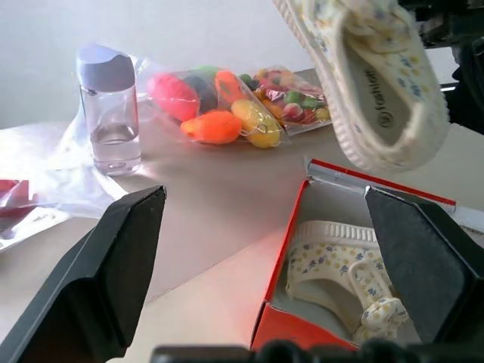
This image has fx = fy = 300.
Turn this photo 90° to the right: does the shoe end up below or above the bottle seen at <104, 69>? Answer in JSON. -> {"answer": "below"}
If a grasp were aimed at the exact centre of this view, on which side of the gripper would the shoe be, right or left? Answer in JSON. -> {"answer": "right"}
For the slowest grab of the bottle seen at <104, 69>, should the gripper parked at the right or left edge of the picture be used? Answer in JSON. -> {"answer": "right"}
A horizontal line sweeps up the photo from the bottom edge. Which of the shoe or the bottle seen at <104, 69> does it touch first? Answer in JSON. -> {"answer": "the shoe"}
